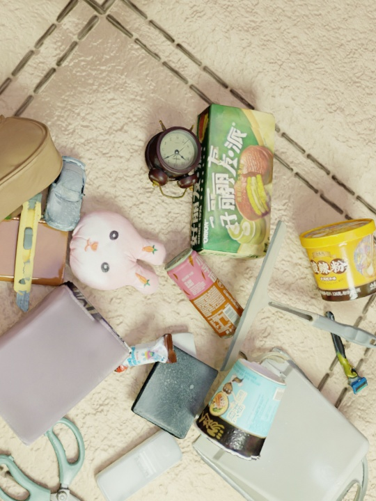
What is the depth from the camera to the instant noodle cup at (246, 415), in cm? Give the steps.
Edges: (264, 366), (221, 447)
True size across the view: about 13.6 cm
Size in pixels = sqrt((264 - 221)^2 + (447 - 366)^2) = 92 px
Focal length: about 640 px
Distance = focal length * true size / size in pixels = 640 * 13.6 / 92 = 94.6 cm
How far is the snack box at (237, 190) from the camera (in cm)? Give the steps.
Edges: (237, 107), (228, 256)
True size across the view: about 24.1 cm
Size in pixels = sqrt((237 - 228)^2 + (256 - 107)^2) = 149 px
Distance = focal length * true size / size in pixels = 640 * 24.1 / 149 = 103.5 cm
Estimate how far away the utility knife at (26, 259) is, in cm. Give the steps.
Edges: (38, 193), (21, 310)
True size across the view: about 17.2 cm
Size in pixels = sqrt((38 - 21)^2 + (310 - 193)^2) = 118 px
Distance = focal length * true size / size in pixels = 640 * 17.2 / 118 = 93.3 cm
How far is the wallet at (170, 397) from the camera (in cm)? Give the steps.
Edges: (196, 357), (156, 425)
True size across the view: about 12.1 cm
Size in pixels = sqrt((196 - 156)^2 + (425 - 357)^2) = 79 px
Distance = focal length * true size / size in pixels = 640 * 12.1 / 79 = 98.0 cm
